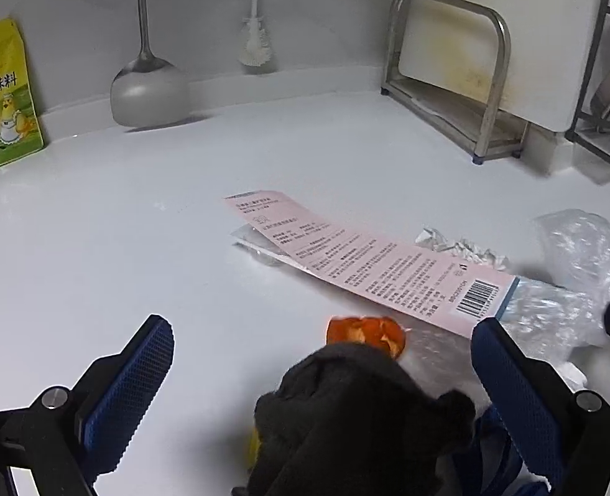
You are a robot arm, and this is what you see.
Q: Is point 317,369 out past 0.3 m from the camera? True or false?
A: False.
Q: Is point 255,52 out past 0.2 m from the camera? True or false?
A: True.
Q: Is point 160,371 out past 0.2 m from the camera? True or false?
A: False.
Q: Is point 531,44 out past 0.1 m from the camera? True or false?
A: True.
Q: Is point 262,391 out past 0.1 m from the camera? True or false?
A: True.
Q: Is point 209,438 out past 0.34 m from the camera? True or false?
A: False.
